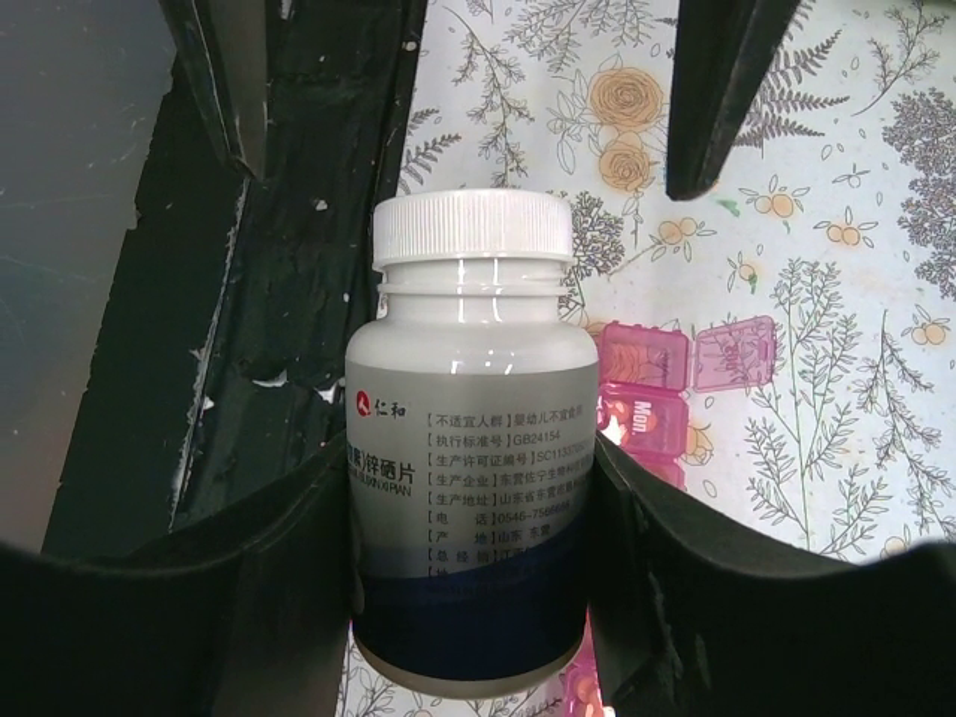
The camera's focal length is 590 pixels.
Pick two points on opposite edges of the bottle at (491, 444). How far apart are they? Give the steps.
Actual size ≈ 4.6 cm
Endpoints: (348, 444), (593, 444)
Apparent size = 593 - 348 = 245 px
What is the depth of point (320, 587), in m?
0.102
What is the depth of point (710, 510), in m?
0.093
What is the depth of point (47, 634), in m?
0.043
